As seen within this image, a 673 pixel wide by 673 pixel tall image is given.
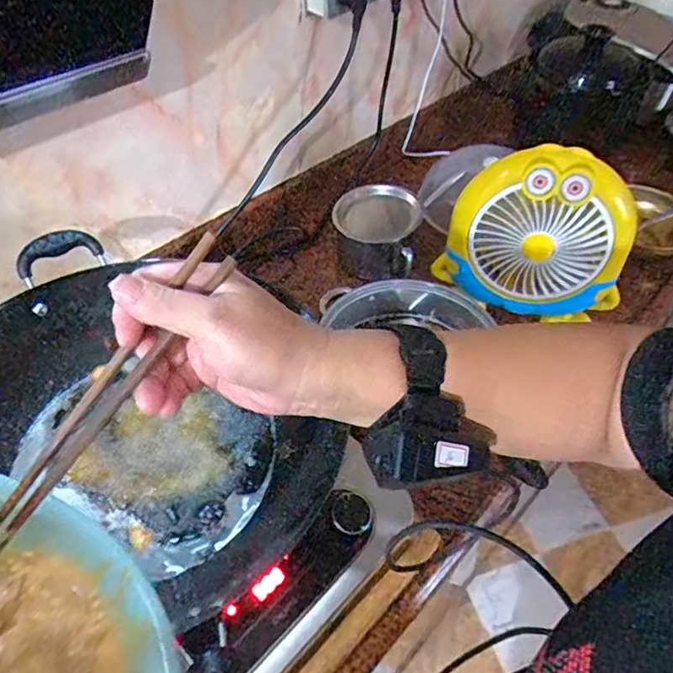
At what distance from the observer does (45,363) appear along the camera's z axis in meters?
0.500

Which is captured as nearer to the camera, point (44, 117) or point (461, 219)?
point (44, 117)

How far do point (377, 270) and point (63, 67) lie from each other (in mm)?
537

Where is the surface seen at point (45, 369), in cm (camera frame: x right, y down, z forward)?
(-26.3, 3.0, 50.4)

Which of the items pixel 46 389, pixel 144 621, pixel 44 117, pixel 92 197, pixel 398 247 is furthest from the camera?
pixel 398 247

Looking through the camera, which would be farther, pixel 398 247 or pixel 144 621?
pixel 398 247

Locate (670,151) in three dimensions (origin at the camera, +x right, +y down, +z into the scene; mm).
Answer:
(836, -463, 1371)

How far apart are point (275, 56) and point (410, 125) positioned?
43.5 cm

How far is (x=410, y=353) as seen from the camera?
0.314m

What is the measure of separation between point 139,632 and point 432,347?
9.38 inches

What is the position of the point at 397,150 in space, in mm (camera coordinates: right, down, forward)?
(140, -427, 1268)

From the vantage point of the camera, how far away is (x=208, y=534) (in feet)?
1.713

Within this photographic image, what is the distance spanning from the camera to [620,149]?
1350 millimetres

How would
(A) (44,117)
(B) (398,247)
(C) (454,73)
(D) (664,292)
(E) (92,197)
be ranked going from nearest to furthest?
(A) (44,117) < (E) (92,197) < (B) (398,247) < (D) (664,292) < (C) (454,73)

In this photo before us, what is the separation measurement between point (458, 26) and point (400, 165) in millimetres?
303

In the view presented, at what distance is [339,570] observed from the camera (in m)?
0.533

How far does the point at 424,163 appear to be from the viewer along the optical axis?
127.4cm

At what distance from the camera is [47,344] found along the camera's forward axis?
49.6cm

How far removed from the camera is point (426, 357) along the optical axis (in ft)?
1.037

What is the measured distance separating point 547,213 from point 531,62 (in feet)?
3.058

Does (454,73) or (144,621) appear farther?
(454,73)

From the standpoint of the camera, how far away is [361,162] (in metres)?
1.124

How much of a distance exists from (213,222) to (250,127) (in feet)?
0.550
